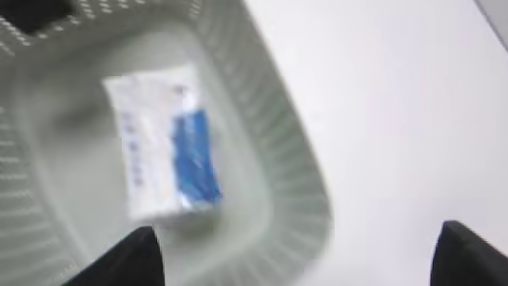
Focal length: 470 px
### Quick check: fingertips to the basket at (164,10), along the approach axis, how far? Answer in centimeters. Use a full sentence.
The along-axis distance from the fingertips to the basket at (164,10) works out to 28.8 centimeters.

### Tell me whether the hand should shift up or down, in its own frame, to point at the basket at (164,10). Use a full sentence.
To aim directly at the basket at (164,10), the end effector must shift, in its own frame, up.

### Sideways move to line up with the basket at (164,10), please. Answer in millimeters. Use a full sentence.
For the fingers to line up with the basket at (164,10), the hand should shift 102 millimeters left.

